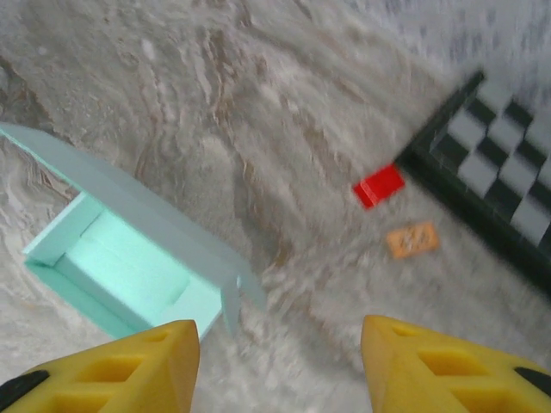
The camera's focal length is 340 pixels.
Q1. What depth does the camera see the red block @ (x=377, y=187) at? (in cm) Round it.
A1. 38 cm

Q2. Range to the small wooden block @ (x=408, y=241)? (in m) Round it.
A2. 0.37 m

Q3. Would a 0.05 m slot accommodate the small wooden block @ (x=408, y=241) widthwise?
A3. Yes

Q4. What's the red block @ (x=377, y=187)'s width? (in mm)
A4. 30 mm

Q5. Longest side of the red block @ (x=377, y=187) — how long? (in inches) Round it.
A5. 2 in

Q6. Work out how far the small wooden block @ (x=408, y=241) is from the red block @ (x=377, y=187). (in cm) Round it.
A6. 7 cm

